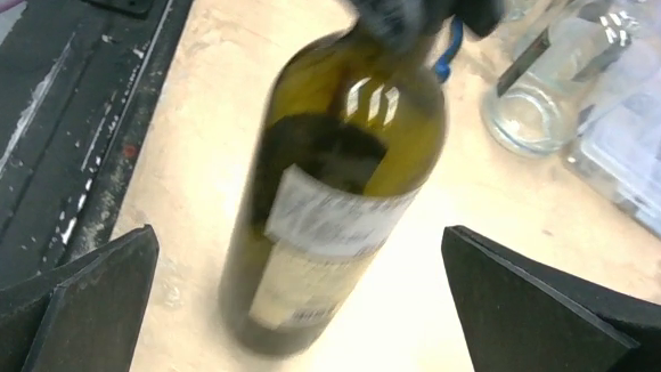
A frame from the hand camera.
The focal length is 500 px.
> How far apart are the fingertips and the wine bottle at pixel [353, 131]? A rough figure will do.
About 5 cm straight-line.
